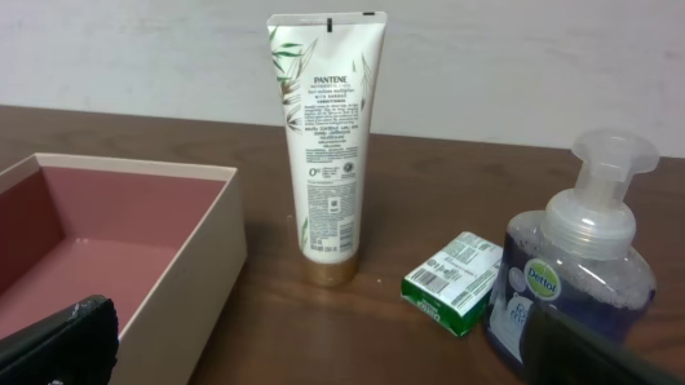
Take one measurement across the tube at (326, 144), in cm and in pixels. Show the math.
Real size: about 20.9 cm
Opposite edges: (326, 13), (326, 286)
Size in the image = 286 - 13 = 273 px
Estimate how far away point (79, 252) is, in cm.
38.6
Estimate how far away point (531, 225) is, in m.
0.245
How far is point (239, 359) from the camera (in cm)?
28.7
